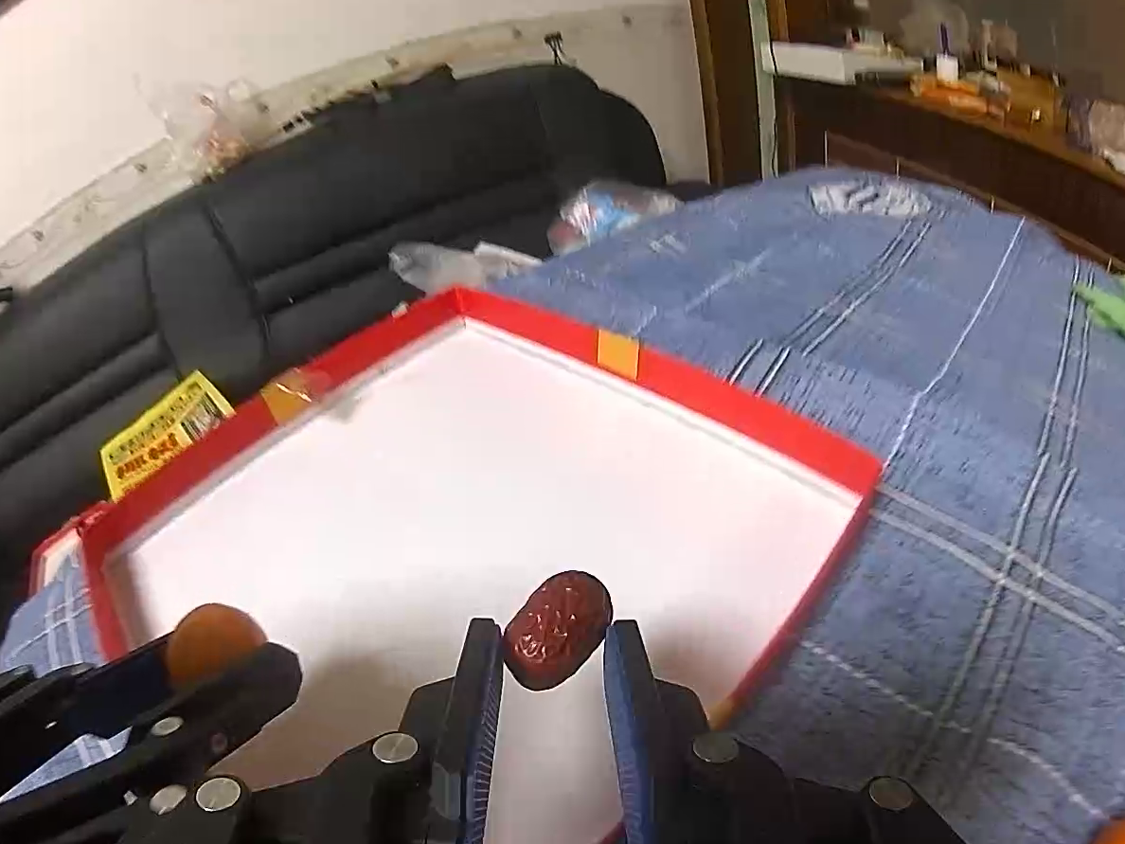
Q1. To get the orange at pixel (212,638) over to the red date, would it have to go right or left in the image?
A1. right

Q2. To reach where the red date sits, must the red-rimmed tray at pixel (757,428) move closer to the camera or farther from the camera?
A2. closer

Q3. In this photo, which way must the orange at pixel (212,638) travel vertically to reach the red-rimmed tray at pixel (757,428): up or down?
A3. up

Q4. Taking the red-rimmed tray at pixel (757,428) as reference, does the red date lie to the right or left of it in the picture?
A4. left

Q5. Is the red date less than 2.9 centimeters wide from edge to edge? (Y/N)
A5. Y

